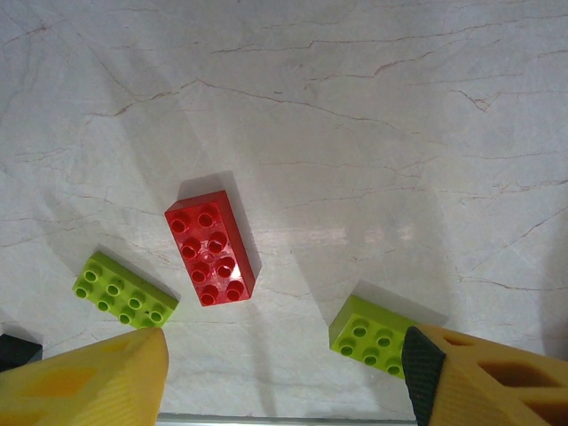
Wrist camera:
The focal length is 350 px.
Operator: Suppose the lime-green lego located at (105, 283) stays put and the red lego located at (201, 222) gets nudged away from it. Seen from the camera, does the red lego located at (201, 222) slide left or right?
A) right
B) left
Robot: A) right
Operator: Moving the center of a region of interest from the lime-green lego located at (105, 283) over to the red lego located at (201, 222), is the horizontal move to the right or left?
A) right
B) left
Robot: A) right
